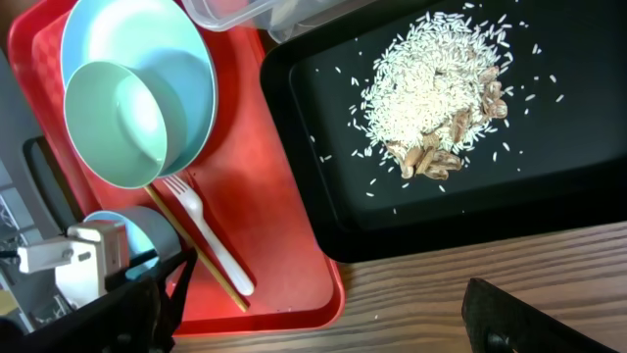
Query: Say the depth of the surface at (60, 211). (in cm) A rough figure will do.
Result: 40 cm
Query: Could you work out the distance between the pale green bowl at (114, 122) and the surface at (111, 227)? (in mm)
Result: 140 mm
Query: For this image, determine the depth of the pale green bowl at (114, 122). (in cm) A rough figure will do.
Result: 34 cm
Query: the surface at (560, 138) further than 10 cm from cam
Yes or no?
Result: Yes
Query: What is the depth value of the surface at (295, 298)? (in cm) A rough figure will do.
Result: 35 cm
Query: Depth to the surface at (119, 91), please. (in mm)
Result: 331 mm
